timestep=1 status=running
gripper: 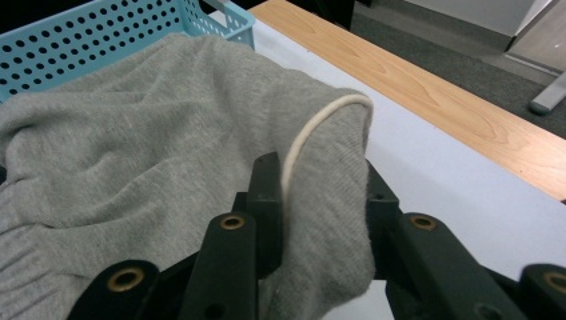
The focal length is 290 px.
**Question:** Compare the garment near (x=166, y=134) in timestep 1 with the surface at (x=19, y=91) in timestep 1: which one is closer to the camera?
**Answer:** The garment near (x=166, y=134) in timestep 1.

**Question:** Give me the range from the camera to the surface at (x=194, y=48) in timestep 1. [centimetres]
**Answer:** ~20.2 cm.

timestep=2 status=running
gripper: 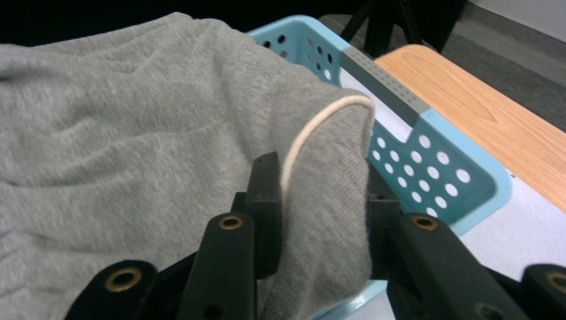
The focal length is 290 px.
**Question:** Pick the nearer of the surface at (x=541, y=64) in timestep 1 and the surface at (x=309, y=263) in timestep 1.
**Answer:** The surface at (x=309, y=263) in timestep 1.

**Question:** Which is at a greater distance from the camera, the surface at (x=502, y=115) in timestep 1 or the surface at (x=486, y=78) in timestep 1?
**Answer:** The surface at (x=486, y=78) in timestep 1.

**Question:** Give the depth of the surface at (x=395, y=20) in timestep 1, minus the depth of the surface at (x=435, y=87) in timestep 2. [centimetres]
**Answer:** 125.3 cm.

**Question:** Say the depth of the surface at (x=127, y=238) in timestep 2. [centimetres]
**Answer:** ~13.2 cm.

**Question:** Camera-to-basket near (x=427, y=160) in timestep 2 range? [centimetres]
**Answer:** ~18.5 cm.

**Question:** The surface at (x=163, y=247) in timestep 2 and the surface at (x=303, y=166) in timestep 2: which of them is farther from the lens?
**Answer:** The surface at (x=163, y=247) in timestep 2.

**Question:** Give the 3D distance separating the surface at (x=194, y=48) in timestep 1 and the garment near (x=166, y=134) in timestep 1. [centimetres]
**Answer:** ~7.0 cm.

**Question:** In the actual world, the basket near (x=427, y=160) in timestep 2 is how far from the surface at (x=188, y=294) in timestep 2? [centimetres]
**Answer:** ~17.5 cm.

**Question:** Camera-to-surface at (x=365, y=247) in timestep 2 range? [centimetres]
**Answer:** ~7.6 cm.

